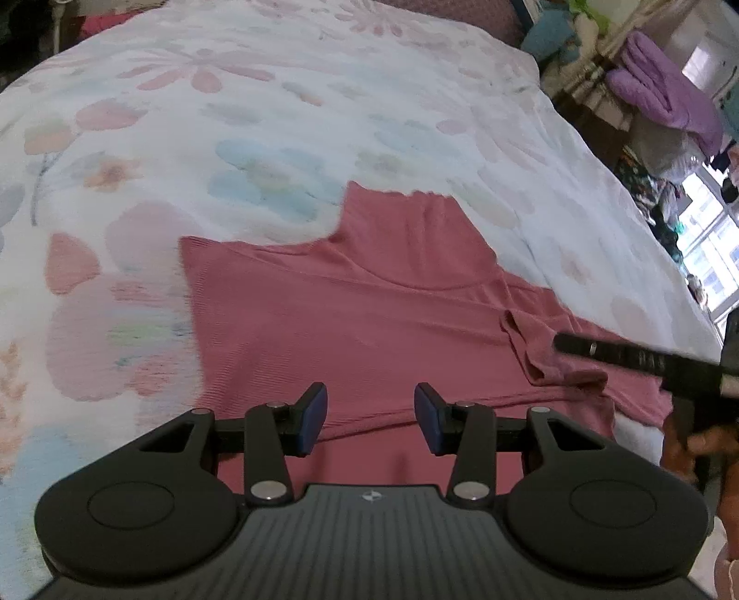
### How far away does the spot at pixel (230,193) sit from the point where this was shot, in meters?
Approximately 0.31m.

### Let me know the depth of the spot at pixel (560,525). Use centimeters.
The camera is 5cm from the spot at pixel (560,525).

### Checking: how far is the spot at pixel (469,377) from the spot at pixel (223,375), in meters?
0.19m or so.

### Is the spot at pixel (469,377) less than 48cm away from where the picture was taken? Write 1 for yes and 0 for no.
1

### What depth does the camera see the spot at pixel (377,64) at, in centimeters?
I'd estimate 74cm.

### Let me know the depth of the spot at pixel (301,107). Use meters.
0.47m or so.

